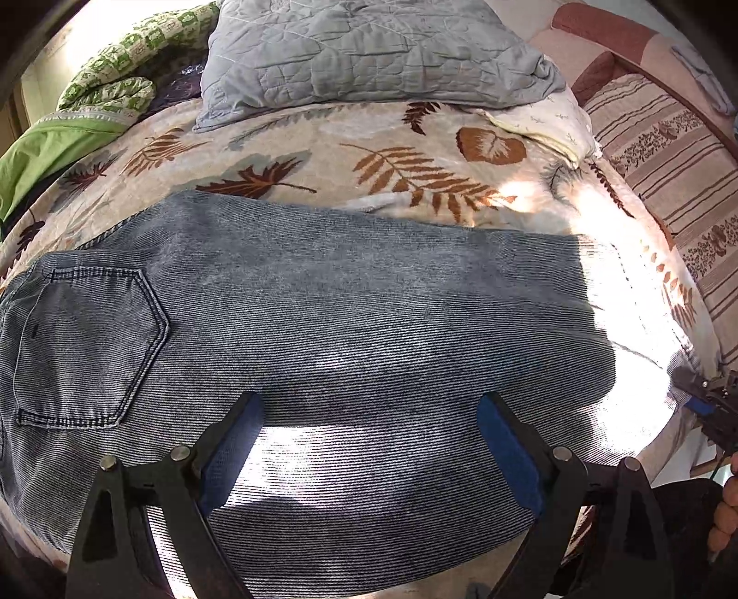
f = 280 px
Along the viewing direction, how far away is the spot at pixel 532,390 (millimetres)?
118 mm
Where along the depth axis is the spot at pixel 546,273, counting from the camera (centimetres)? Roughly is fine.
17 cm
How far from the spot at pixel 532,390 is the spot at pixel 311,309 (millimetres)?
116 mm
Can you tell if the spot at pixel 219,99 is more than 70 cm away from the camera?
no
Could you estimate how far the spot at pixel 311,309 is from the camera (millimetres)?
137 mm
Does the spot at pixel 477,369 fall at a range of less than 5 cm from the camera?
no
